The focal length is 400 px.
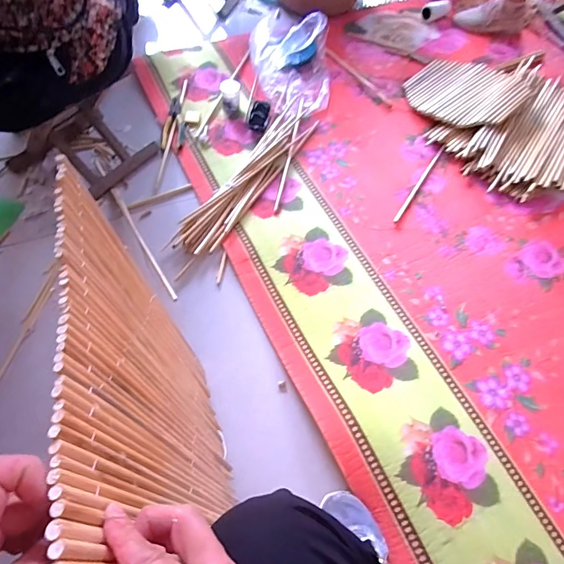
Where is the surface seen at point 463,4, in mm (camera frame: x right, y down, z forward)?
(655, -1004, 1446)

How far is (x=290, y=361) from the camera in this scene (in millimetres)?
770

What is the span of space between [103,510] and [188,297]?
63.7 centimetres

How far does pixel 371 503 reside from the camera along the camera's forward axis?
65.8 cm

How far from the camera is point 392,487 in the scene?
0.66 m

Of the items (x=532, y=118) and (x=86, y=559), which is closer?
(x=86, y=559)

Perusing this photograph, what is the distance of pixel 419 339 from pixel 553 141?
0.73 meters

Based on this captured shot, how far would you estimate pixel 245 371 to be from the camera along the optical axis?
0.78 meters

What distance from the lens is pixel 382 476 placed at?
66.6cm

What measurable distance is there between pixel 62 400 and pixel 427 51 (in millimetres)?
1520

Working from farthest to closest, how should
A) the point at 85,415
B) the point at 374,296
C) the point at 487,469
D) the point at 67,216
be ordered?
1. the point at 374,296
2. the point at 487,469
3. the point at 67,216
4. the point at 85,415

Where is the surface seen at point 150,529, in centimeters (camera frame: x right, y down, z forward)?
(-8.0, 15.0, 24.2)

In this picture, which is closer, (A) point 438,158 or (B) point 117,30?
(B) point 117,30

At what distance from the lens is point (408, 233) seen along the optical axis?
3.090ft

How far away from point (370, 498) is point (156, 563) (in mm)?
539

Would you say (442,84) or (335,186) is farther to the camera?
(442,84)

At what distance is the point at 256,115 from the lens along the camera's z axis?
43.16 inches

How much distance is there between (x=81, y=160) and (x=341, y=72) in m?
0.80

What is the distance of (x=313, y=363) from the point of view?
766mm

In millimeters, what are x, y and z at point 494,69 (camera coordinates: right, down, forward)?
(659, -659, 1240)

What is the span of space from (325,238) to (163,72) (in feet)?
2.41

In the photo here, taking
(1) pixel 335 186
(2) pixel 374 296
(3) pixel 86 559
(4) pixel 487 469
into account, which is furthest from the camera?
(1) pixel 335 186

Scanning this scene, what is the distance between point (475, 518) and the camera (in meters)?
0.65
